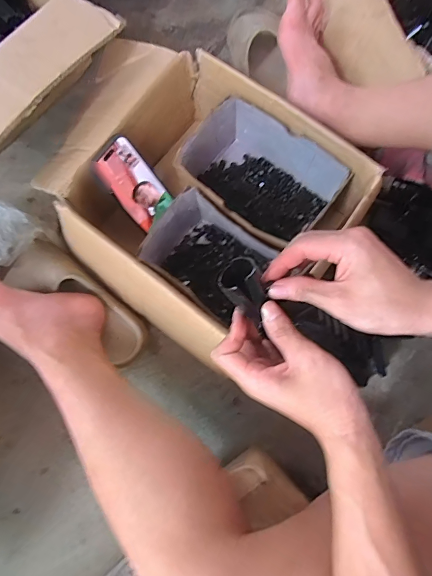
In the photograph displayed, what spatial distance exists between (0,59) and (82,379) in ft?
1.45

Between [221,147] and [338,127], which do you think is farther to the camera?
[221,147]

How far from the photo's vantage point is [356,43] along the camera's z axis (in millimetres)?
576

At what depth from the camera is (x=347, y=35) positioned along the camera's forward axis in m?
0.59

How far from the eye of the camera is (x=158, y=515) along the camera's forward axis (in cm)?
34.3

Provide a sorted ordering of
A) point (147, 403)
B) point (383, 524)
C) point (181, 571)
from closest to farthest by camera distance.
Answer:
point (383, 524), point (181, 571), point (147, 403)

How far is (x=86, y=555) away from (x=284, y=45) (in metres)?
0.75

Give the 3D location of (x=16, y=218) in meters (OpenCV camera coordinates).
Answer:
(-0.275, -0.096, 0.522)

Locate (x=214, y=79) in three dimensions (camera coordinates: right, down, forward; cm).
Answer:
(-0.2, -30.5, 55.3)

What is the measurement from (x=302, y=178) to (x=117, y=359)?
39.2 cm

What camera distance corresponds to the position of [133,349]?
0.53 meters

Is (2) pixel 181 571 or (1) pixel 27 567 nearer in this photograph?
(2) pixel 181 571

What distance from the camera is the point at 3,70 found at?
49.8cm

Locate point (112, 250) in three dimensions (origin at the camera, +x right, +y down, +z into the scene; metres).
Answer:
(-0.126, -0.046, 0.461)

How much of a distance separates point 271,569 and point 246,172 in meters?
0.52

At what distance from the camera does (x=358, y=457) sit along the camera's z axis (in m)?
0.29

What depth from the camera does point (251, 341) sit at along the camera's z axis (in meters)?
0.37

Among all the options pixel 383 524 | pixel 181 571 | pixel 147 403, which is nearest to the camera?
pixel 383 524

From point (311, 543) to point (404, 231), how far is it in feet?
1.50

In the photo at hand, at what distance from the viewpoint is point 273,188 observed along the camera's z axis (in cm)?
60.4

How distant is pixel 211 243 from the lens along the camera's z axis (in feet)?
1.91

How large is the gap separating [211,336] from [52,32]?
1.563 ft

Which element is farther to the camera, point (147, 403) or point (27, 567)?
point (27, 567)
